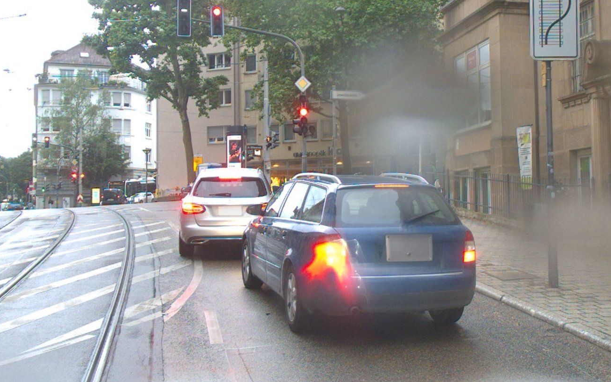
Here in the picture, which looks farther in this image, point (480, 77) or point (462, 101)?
point (462, 101)

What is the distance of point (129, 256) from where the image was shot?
13.1 m

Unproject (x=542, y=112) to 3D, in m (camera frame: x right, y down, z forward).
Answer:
(6.03, -1.89, 18.95)

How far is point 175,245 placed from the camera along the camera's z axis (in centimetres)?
1502

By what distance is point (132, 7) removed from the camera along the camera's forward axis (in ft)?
174

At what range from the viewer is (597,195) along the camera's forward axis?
1527 cm

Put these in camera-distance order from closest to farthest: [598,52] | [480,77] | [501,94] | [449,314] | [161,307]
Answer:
[449,314] < [161,307] < [598,52] < [501,94] < [480,77]

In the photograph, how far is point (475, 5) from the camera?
806 inches

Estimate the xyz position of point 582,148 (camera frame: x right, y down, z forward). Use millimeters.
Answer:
(6448, -935, 17424)

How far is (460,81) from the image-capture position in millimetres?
22243

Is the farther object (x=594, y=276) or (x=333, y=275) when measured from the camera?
(x=594, y=276)

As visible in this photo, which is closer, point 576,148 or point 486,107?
point 576,148

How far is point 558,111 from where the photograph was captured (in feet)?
59.3

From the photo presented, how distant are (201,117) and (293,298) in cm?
5956

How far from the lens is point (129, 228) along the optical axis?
1894 centimetres

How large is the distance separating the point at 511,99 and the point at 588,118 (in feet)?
8.32

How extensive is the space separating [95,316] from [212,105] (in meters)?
58.5

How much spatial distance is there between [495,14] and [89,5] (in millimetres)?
43626

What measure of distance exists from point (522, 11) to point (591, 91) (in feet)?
14.2

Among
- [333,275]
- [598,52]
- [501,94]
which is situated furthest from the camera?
[501,94]

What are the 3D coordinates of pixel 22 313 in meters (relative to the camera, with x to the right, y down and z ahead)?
(-3.00, 1.24, 8.29)

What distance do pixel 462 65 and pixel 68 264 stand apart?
13.8m

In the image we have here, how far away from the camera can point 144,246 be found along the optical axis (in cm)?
1474
